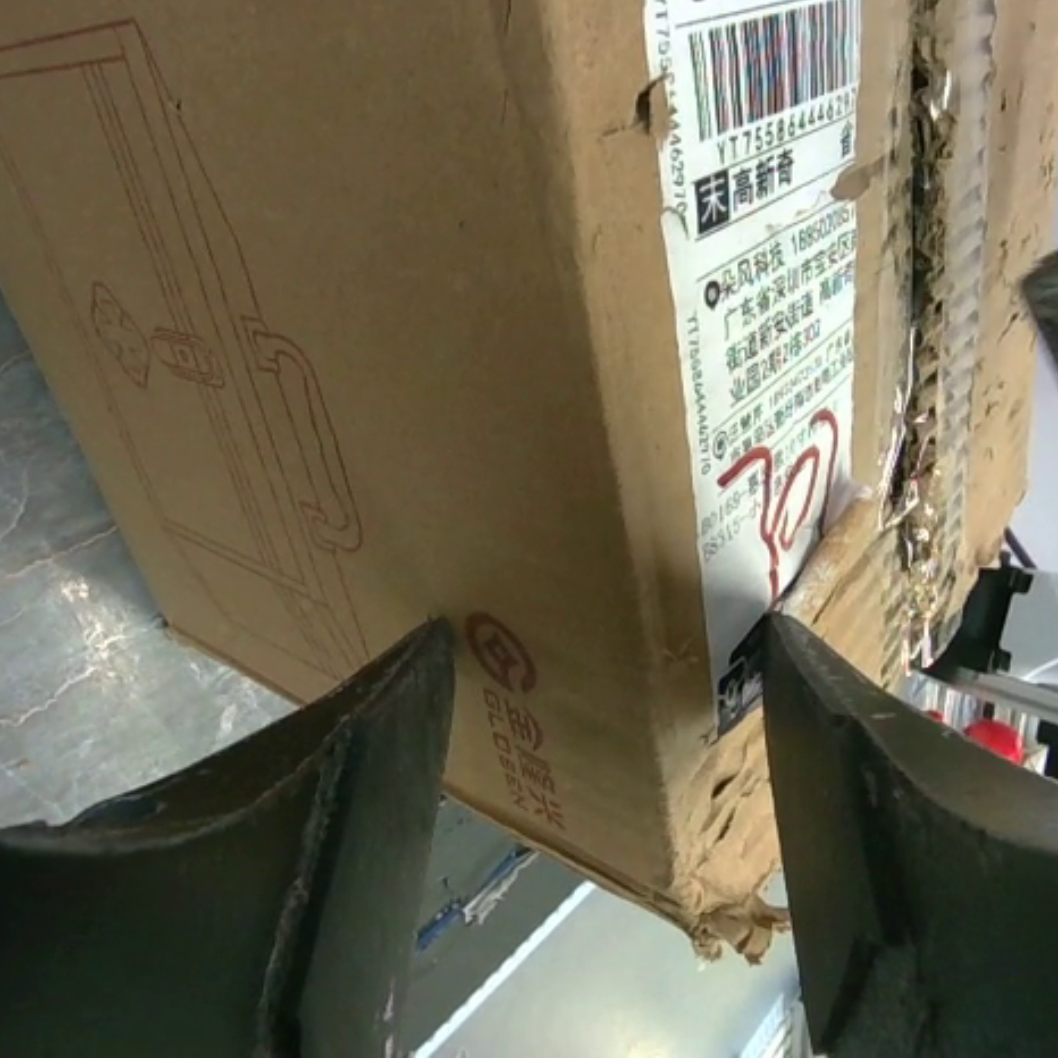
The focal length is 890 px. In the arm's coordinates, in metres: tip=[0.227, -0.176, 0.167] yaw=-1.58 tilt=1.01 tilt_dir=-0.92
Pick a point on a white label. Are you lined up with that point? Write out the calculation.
White label: at (750, 46)
Going straight down, the gripper lands at: (601, 631)
Offset right in the picture ≈ -0.004 m
Offset up in the picture ≈ 0.085 m
Picture right, in the arm's axes = (cos(yaw), sin(yaw)) = (cos(-1.58), sin(-1.58)) = (-0.009, -1.000)
Picture up, in the arm's axes = (-sin(yaw), cos(yaw)) = (1.000, -0.009)
Move = offset right × picture right + offset up × picture up = -0.004 × (-0.009, -1.000) + 0.085 × (1.000, -0.009) = (0.085, 0.003) m
Goal = tip + move = (0.227, -0.176) + (0.085, 0.003) = (0.312, -0.173) m
Length of the move = √(0.085² + 0.003²) = 0.085 m
Lined up (within 0.02 m)? 0.085 ≥ 0.02, so no
